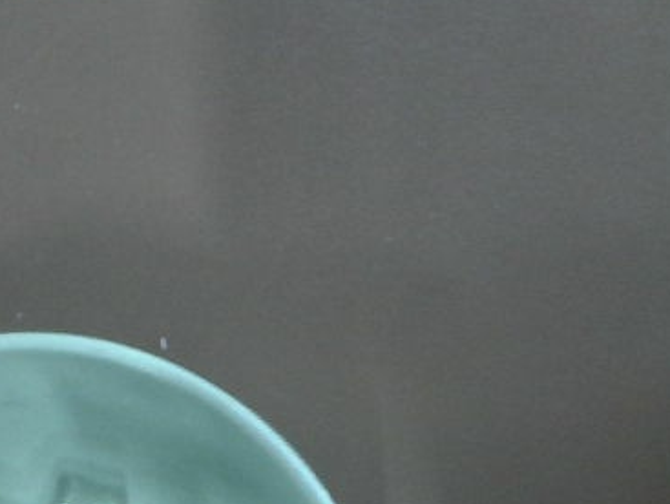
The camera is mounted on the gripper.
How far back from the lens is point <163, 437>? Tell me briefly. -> Point <163, 437> has a depth from the camera of 20.3 cm.
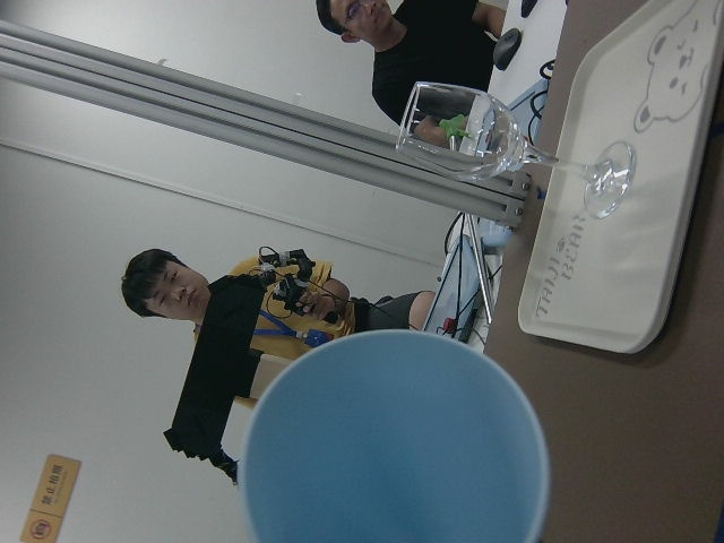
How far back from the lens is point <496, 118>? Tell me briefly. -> Point <496, 118> has a depth from the camera of 43.6 cm.
